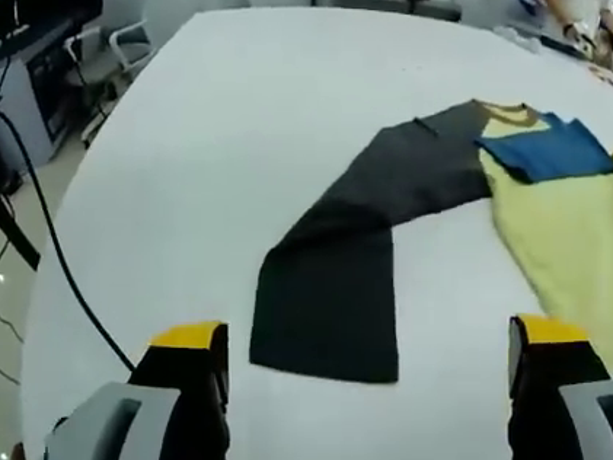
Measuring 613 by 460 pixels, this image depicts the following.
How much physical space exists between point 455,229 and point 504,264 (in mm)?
54

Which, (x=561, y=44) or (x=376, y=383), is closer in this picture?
(x=376, y=383)

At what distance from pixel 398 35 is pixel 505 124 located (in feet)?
1.441

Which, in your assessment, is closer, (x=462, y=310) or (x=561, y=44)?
(x=462, y=310)

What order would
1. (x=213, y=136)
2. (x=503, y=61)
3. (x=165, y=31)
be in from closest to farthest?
(x=213, y=136) < (x=503, y=61) < (x=165, y=31)

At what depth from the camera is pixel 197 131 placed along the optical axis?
329 millimetres

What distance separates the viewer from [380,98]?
0.391 meters

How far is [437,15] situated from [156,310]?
8.105 ft

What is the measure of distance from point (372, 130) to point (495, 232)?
18.0cm

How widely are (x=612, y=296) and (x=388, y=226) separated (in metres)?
0.238

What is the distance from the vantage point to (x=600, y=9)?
2.345 ft

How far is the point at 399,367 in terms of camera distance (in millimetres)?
172

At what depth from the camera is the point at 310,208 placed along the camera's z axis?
0.252 m

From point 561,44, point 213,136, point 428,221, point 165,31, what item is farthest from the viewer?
point 165,31

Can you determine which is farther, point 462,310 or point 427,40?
point 427,40

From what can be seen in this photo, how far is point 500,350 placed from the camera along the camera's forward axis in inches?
6.75

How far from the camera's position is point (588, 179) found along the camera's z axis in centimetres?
28.7

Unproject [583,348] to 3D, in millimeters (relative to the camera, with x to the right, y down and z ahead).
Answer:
(78, 41, 60)

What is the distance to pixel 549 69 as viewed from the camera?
0.661 metres

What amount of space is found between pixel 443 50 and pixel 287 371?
737 mm

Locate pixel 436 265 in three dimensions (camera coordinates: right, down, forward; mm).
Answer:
(97, 29, 220)

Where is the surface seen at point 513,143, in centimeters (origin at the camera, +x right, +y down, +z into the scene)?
(26.8, -10.9, 32.6)

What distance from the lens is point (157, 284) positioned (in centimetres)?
20.7
